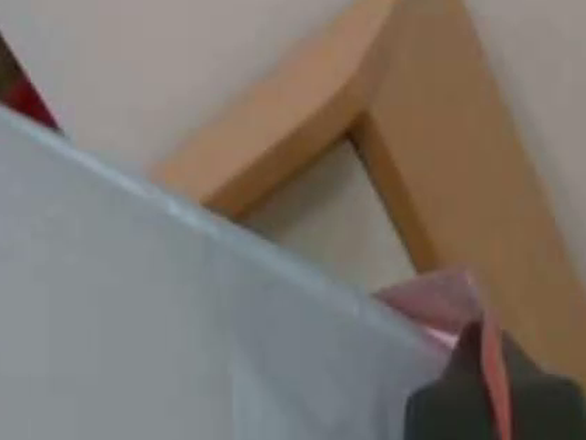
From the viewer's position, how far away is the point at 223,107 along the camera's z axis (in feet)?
2.40

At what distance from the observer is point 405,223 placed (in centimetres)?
33.2

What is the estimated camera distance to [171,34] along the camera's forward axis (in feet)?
2.38

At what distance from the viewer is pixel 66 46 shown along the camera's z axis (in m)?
0.76

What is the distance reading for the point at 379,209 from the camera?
1.093ft

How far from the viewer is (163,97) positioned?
0.75 metres

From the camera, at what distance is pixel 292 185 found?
12.91 inches

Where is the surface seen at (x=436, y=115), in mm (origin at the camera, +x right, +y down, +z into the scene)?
(86, -47, 408)

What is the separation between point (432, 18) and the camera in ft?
1.62

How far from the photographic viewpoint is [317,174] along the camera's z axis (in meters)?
0.33
